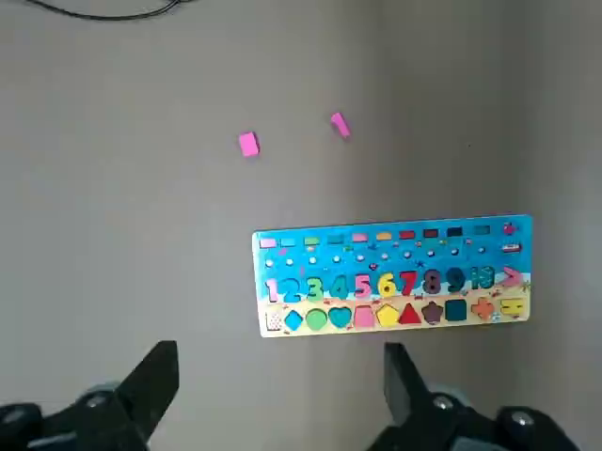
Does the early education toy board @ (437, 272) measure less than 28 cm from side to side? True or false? true
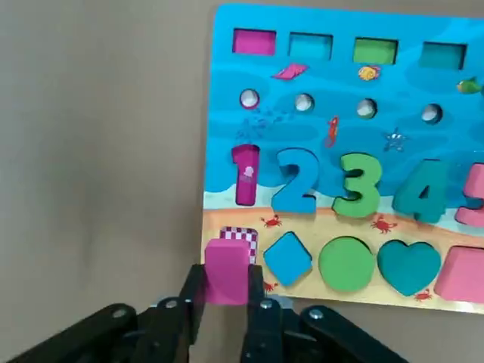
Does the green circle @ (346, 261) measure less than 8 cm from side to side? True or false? true
